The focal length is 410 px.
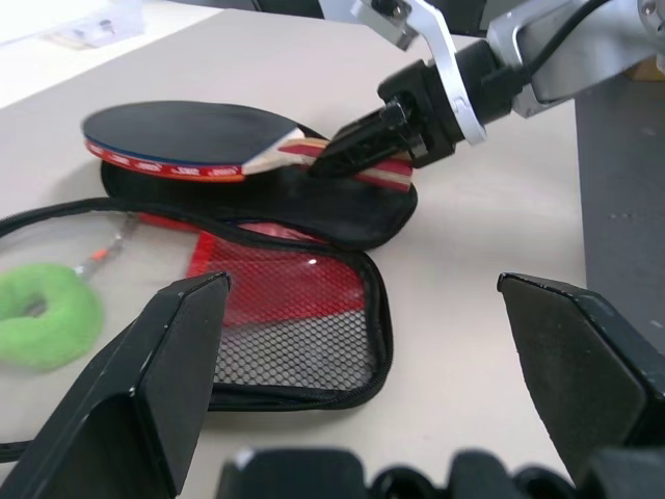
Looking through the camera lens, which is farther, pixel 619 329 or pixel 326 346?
pixel 326 346

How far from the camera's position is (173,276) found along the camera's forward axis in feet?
0.88

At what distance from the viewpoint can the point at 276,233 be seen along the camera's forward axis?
0.27 m

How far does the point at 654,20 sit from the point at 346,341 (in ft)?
0.76

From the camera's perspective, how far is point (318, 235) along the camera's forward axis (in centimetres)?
27.2

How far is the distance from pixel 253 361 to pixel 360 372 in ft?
0.18

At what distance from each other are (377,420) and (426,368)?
0.04m

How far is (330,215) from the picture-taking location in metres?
0.29

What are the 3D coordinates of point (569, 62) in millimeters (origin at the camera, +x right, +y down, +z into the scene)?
(139, -110, 233)

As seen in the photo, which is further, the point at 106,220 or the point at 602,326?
the point at 106,220

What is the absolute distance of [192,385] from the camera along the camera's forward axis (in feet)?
0.25

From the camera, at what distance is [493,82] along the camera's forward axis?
0.805ft

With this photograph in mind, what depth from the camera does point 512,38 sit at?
0.776 ft

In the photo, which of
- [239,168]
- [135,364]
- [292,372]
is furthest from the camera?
[239,168]

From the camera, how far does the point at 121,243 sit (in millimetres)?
286

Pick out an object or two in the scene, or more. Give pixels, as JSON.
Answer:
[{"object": "paddle", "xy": [191, 139]}]

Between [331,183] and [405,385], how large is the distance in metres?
0.17

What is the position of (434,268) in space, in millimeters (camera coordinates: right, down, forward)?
(71, 11, 279)
